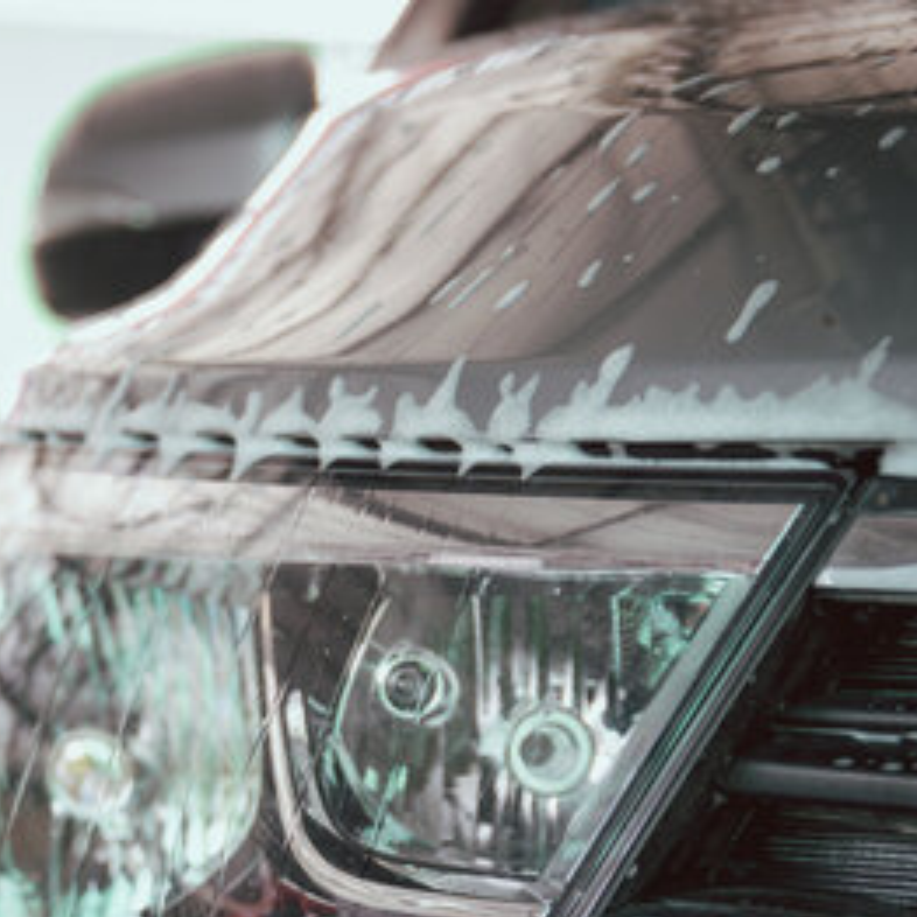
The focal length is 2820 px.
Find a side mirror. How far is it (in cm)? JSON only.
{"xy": [162, 173], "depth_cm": 199.1}
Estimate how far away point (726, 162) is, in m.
1.342
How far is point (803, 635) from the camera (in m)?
1.237
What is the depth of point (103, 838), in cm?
133.7
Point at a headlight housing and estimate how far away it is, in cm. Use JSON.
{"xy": [250, 796], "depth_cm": 130.7}
